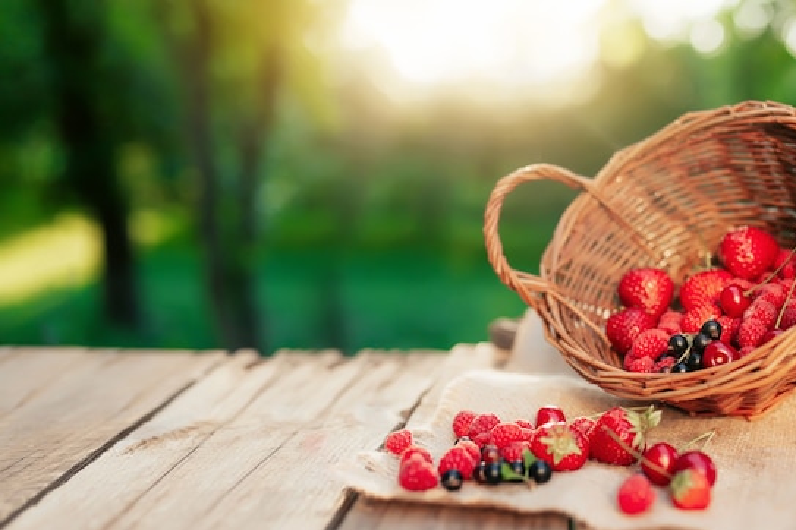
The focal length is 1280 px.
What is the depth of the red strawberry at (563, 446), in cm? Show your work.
Edges: (529, 446), (588, 446)
True size ≈ 3.1 cm
Apparent size = 588 − 529 = 59 px
Distance = focal length × true size / apparent size = 1280 × 3.1 / 59 = 67.3 cm
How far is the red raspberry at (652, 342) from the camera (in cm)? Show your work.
Edges: (631, 345), (669, 345)
True size ≈ 2.2 cm
Apparent size = 669 − 631 = 38 px
Distance = focal length × true size / apparent size = 1280 × 2.2 / 38 = 74.1 cm
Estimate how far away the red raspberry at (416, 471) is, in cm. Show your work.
Edges: (398, 477), (438, 477)
True size ≈ 2.1 cm
Apparent size = 438 − 398 = 40 px
Distance = focal length × true size / apparent size = 1280 × 2.1 / 40 = 67.2 cm
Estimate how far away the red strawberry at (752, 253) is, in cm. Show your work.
Edges: (718, 251), (779, 251)
True size ≈ 3.8 cm
Apparent size = 779 − 718 = 61 px
Distance = focal length × true size / apparent size = 1280 × 3.8 / 61 = 79.7 cm
